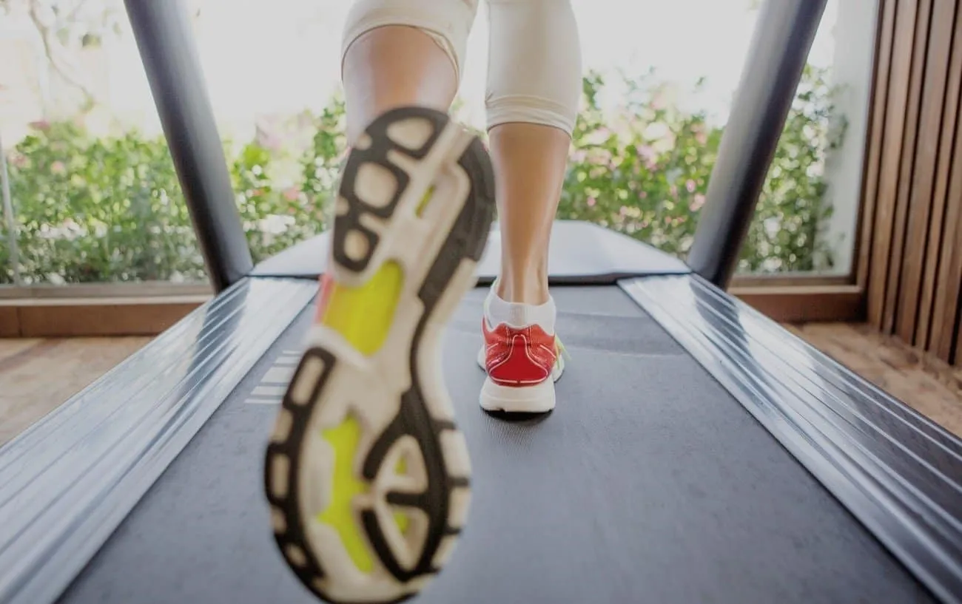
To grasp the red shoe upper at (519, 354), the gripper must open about 0.069m.
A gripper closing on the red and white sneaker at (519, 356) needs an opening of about 0.107m.
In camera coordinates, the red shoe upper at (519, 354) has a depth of 0.930m.
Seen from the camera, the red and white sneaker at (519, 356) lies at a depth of 0.931m.
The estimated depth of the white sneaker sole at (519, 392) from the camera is 0.939m.
